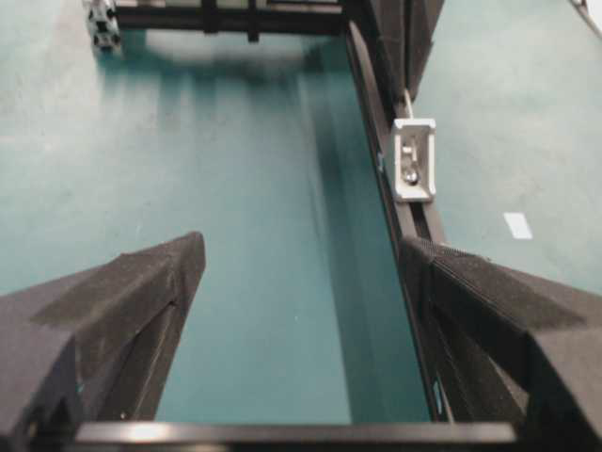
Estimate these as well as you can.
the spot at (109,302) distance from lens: 106 millimeters
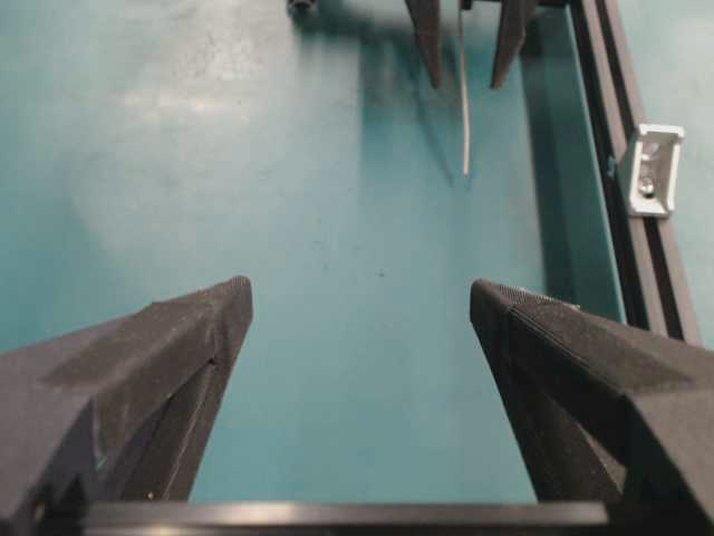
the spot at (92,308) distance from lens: 304 millimeters
